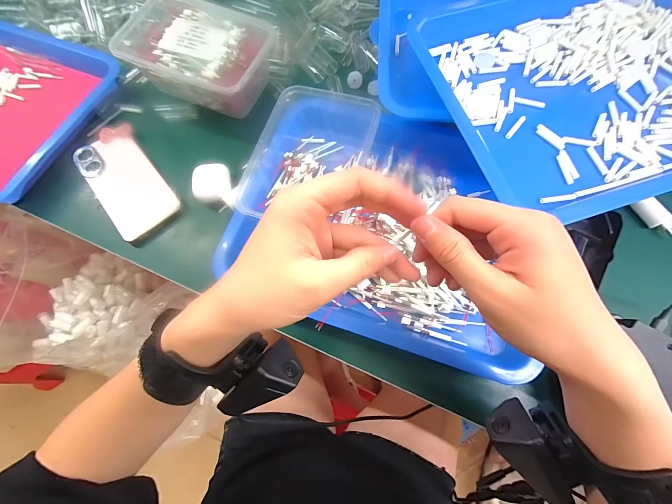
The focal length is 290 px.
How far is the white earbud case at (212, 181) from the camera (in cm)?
35.0
